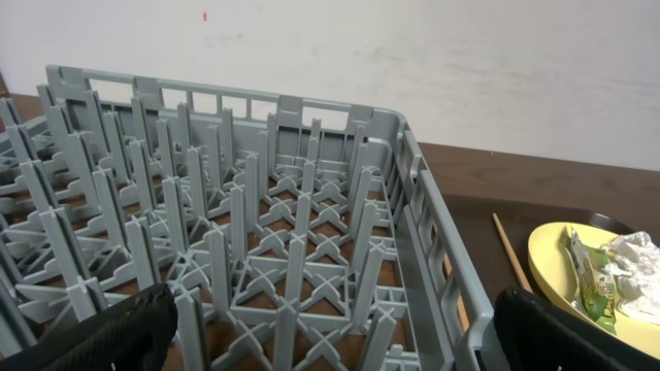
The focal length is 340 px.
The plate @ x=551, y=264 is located 360 millimeters from the end effector's fingertips.
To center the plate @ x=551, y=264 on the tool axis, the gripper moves 238 millimeters to the right and 162 millimeters down.
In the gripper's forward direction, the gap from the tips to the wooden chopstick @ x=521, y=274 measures 197 millimeters.
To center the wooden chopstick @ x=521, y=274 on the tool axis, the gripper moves 194 millimeters to the right and 160 millimeters down.
